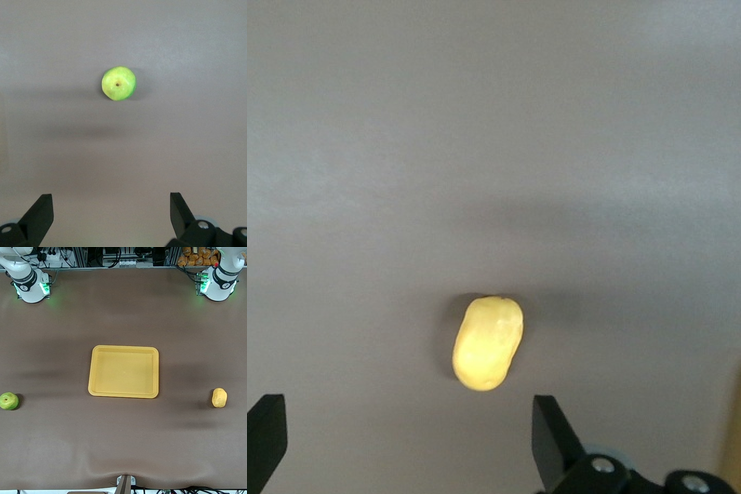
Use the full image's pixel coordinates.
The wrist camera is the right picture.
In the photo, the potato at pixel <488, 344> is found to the right of the gripper.
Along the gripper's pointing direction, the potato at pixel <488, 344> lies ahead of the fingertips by 21 cm.
